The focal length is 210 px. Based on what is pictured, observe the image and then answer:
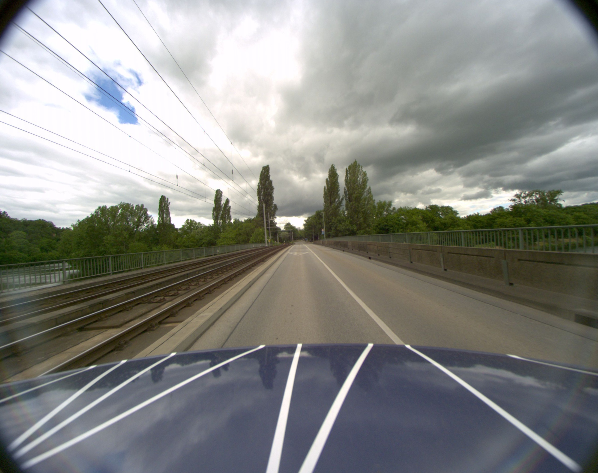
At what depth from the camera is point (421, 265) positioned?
8.15 metres

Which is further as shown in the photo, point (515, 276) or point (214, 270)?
point (214, 270)

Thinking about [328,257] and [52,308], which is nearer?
[52,308]

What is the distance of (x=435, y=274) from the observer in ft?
23.9

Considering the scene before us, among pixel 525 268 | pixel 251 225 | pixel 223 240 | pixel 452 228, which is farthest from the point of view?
pixel 452 228

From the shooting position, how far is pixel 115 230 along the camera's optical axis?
79.2 m

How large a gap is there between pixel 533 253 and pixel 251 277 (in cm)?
951

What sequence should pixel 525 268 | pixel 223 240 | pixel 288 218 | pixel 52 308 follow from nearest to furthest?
pixel 525 268 < pixel 52 308 < pixel 288 218 < pixel 223 240

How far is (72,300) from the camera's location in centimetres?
681

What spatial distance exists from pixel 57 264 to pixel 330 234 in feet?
225

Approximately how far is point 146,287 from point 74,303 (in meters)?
1.92

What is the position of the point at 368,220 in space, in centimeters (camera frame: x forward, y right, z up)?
(6671, 2176, 576)

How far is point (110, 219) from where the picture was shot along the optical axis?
79.8 m

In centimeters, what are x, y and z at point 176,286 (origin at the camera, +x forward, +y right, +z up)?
(827, -489, -189)

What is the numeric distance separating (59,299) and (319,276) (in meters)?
8.63

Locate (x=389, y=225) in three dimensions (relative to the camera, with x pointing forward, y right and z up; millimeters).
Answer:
(76539, 32477, 4686)

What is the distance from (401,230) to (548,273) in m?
76.1

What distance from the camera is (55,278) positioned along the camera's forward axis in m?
8.14

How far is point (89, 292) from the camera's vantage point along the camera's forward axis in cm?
743

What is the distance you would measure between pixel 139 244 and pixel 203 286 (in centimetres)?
9043

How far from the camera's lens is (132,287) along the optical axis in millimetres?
8967

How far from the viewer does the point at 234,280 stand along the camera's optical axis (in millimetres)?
8779

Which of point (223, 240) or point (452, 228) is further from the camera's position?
point (452, 228)
